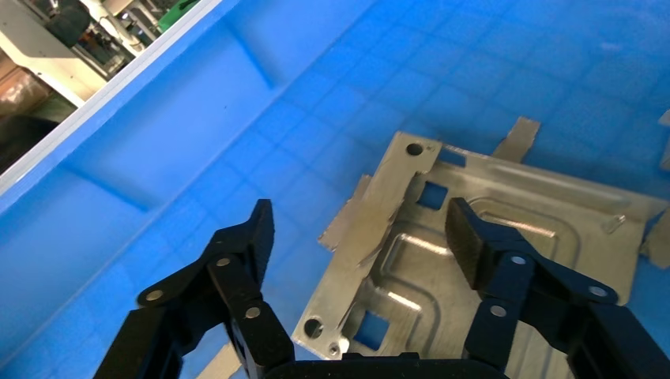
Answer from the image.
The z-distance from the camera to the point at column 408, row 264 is 0.202 meters.
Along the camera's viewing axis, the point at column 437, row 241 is 0.203 meters out.
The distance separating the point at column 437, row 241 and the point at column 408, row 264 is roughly 0.022 meters.
